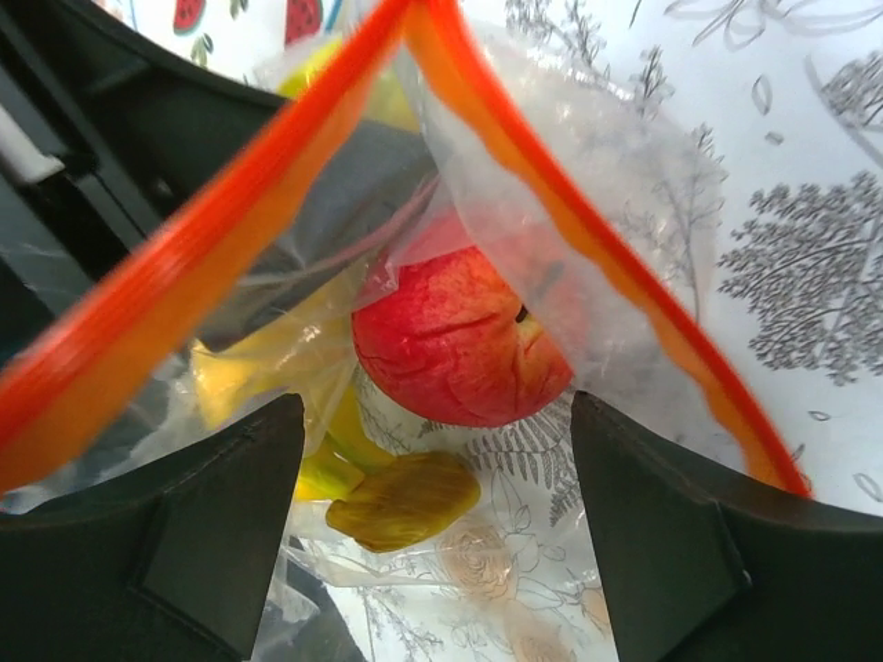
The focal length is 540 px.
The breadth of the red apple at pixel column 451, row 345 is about 45 millimetres.
